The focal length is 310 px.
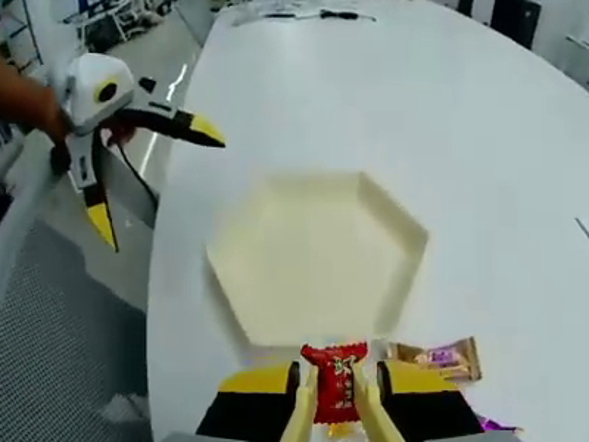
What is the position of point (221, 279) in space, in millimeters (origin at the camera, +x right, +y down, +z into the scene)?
(-71, 55, 293)

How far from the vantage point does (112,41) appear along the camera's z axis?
164.20 inches

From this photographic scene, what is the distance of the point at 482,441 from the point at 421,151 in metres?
0.434

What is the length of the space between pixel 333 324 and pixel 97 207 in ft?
0.813

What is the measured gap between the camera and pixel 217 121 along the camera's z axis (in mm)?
525

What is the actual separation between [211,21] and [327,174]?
44.25 inches

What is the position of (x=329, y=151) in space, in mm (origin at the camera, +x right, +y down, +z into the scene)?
(48, -101, 440)

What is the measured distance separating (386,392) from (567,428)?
0.939 ft

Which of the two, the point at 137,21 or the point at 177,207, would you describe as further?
the point at 137,21

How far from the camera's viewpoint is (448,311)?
10.56 inches

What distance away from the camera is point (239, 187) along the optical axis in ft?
1.334

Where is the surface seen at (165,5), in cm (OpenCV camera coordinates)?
(-284.4, -436.6, 487.7)

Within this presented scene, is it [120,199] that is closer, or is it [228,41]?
[120,199]

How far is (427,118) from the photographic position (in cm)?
48.3

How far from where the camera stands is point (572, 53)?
5.068ft

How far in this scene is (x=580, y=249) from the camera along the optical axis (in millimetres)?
283

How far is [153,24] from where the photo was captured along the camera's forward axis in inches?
181.42

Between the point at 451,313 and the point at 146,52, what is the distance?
4985mm

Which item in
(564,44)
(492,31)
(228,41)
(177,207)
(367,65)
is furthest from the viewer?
(564,44)

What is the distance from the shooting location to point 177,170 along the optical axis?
449 mm

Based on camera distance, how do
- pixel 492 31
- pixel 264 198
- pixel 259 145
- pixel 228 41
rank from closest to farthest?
pixel 264 198 < pixel 259 145 < pixel 228 41 < pixel 492 31

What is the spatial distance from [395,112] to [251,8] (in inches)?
42.03

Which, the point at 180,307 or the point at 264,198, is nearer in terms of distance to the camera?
the point at 180,307
